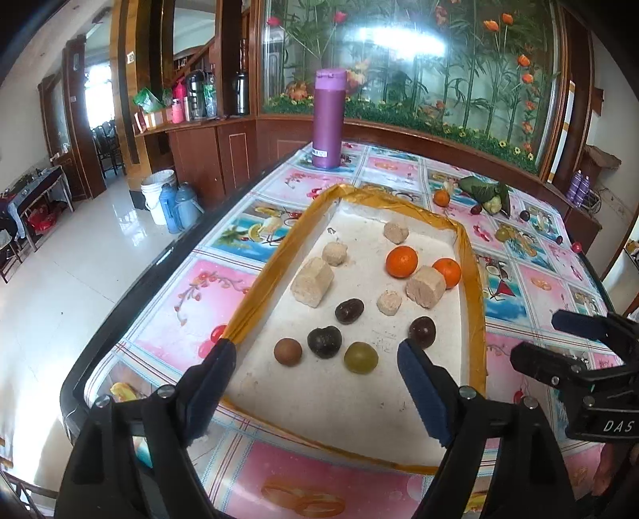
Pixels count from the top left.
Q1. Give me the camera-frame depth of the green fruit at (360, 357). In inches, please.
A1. About 6.7 inches

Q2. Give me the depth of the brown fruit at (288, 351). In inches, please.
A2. About 6.8 inches

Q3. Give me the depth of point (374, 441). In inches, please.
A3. About 5.5 inches

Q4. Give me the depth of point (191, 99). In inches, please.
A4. About 47.0 inches

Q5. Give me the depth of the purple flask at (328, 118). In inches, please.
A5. About 16.3 inches

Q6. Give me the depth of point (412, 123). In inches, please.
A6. About 41.9 inches

